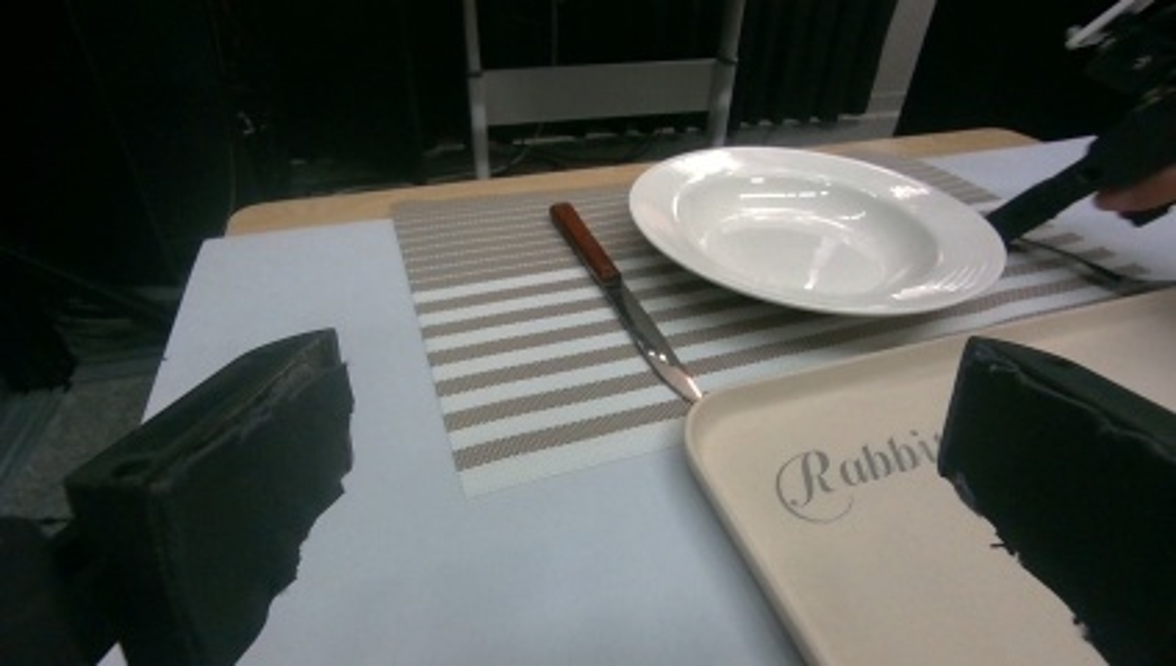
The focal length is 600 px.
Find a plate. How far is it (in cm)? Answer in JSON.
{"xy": [805, 228], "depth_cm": 40.2}
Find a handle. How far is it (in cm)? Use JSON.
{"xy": [564, 217], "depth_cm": 39.8}
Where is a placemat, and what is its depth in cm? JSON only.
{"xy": [556, 406], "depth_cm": 27.1}
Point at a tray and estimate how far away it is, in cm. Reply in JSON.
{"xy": [897, 589], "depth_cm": 20.3}
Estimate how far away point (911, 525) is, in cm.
22.3
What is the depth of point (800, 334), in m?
0.318
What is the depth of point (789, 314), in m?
0.332
